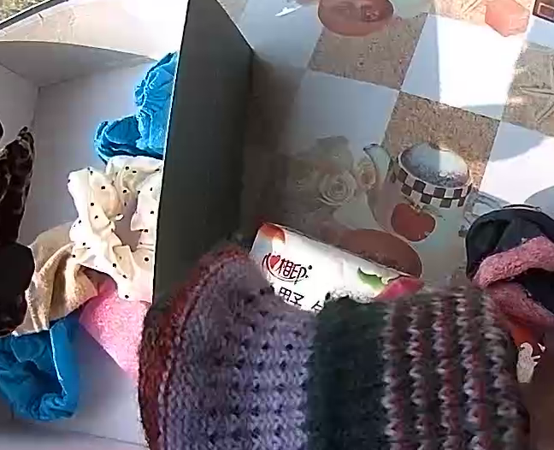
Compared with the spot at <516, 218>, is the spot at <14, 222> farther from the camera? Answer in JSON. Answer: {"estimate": false}
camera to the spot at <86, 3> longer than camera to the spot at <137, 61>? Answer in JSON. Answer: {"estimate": false}
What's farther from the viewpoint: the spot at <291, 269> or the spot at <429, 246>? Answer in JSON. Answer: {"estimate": "spot at <429, 246>"}
